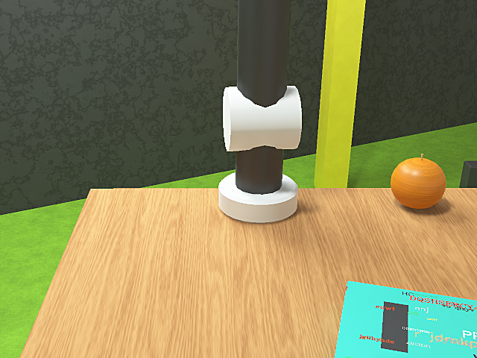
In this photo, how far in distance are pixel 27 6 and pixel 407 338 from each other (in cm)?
239.5

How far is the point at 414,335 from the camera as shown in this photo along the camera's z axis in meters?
0.57

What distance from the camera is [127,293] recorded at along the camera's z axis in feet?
2.24

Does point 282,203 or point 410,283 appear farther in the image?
point 282,203

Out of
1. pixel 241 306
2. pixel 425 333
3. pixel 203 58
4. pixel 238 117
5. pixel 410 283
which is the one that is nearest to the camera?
pixel 425 333

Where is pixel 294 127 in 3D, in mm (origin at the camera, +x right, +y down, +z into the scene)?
(73, -68, 796)

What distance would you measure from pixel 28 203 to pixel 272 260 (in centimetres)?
235.6

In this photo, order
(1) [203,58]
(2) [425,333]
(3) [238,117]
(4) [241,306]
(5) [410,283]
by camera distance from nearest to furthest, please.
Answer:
(2) [425,333]
(4) [241,306]
(5) [410,283]
(3) [238,117]
(1) [203,58]

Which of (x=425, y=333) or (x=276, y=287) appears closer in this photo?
(x=425, y=333)

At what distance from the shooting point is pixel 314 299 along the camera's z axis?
2.228 feet

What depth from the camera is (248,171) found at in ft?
2.73

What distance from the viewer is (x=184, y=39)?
2.93 metres

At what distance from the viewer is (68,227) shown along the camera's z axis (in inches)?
107.45

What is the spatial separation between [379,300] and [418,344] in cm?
7.0

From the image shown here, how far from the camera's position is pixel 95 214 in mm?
854

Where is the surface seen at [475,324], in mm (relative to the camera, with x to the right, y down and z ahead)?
(231, 141, 592)

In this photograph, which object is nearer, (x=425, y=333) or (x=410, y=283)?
(x=425, y=333)

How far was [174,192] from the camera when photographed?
922 mm

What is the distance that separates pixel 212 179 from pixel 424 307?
104.01 inches

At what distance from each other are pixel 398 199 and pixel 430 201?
45 millimetres

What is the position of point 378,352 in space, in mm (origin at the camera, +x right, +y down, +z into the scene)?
(127, 157, 552)

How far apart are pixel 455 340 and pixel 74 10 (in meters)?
2.43

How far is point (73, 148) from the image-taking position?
2.87 m
